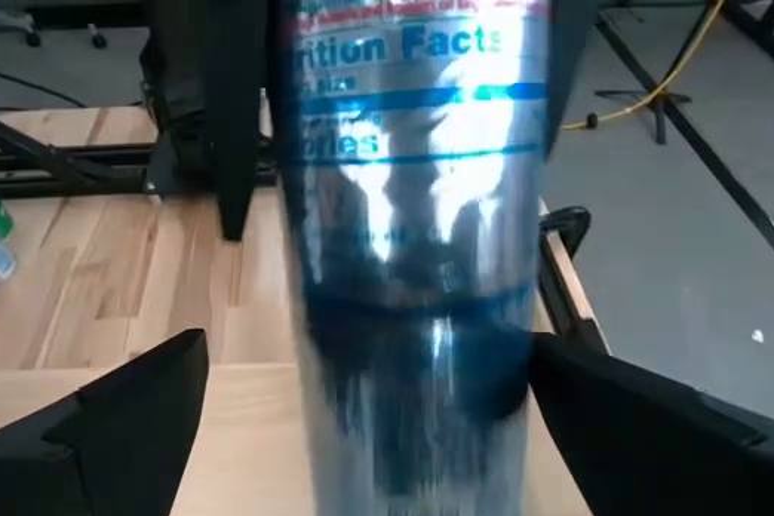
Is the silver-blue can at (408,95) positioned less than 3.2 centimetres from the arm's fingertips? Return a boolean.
False
